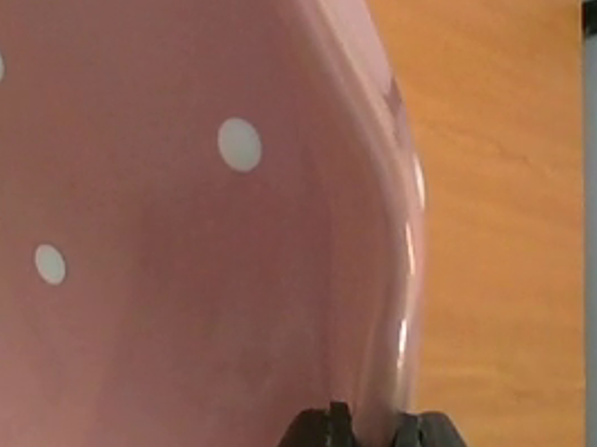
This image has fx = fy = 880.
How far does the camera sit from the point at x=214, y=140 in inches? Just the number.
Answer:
4.5
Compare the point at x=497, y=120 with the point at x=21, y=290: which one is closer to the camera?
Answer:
point at x=21, y=290
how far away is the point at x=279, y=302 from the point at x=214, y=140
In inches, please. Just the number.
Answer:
0.9
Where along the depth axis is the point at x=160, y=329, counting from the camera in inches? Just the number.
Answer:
5.1
